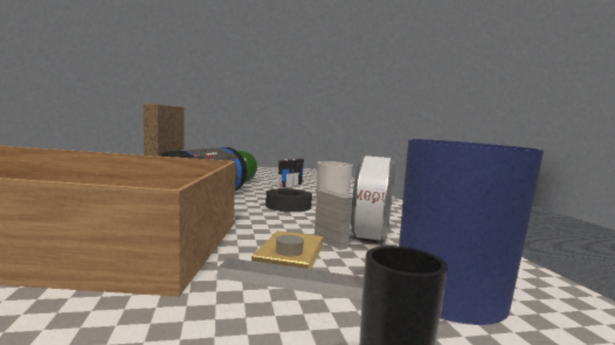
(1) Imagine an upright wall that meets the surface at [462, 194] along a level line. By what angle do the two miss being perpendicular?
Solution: 89°.
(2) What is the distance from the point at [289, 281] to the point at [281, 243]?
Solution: 4.0 cm.
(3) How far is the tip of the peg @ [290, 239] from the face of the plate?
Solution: 1.0 cm.
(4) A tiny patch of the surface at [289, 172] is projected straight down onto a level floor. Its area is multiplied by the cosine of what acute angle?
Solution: 90°.
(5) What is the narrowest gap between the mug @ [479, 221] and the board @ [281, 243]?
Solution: 6.5 cm.
